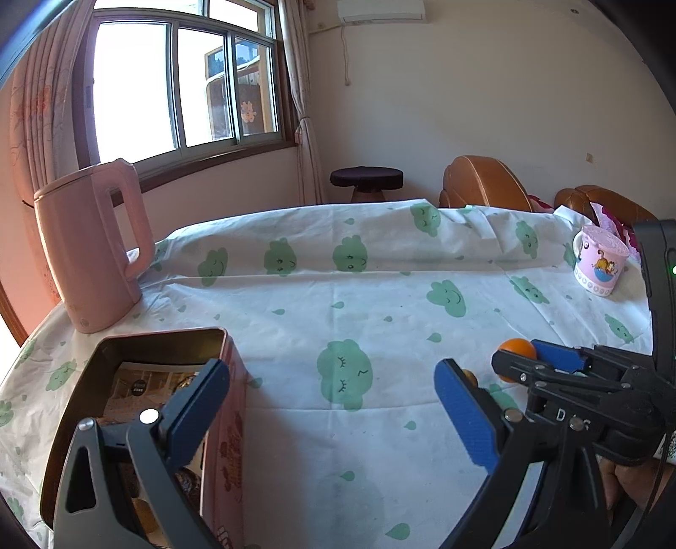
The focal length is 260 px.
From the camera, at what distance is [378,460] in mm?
138

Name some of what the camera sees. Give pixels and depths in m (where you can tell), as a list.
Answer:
- open pink tin box (161, 336): 0.187 m
- dark stool (366, 177): 1.818 m
- pink kettle (93, 245)

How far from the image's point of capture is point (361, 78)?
5.863ft

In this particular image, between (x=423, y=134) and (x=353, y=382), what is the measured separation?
243.9 centimetres

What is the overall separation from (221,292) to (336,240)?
162mm

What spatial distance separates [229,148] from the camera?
1.431 metres

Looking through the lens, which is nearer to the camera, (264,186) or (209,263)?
(209,263)

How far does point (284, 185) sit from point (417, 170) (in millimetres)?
1233

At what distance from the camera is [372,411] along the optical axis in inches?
6.67

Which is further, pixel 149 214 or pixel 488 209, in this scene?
pixel 149 214

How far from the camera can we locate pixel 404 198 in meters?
2.338

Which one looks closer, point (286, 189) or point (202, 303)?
point (202, 303)

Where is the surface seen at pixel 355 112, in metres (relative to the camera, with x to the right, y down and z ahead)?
(0.231, -1.645, 1.996)

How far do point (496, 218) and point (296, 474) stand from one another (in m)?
0.419

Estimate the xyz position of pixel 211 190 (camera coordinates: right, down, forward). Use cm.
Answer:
(-68.5, -56.5, 129.6)

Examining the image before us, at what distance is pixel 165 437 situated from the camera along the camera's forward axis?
58 millimetres

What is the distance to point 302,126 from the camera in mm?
1918

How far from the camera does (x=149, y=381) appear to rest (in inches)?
7.48
